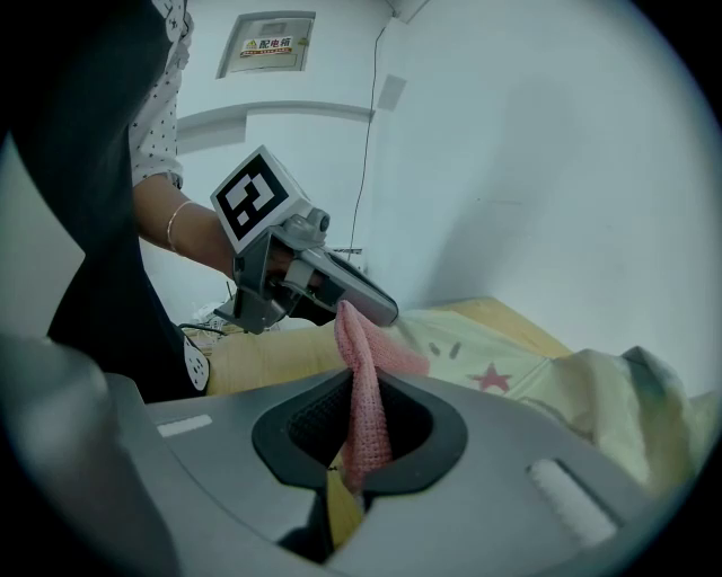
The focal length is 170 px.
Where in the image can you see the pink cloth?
(360, 337)

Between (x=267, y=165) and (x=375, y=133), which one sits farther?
(x=375, y=133)

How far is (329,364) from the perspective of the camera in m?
0.201

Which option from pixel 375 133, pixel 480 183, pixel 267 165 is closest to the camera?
pixel 267 165

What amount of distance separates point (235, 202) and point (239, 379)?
196 mm

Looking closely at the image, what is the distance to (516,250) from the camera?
32.5 centimetres

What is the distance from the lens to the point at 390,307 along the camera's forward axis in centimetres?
15.6

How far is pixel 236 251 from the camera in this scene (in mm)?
111

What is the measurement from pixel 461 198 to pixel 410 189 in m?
0.284

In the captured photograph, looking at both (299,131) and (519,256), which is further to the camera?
(299,131)

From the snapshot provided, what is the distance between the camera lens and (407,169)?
2.178 ft

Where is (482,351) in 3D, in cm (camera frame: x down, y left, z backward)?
(11.4, -20.2, -24.1)

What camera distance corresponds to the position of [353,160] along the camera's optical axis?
78.7 centimetres

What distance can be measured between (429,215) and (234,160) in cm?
98.0

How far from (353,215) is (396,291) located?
485 mm

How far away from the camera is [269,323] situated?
0.152m

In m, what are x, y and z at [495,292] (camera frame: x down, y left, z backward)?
(0.025, -0.363, -0.392)

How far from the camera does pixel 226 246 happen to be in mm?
129
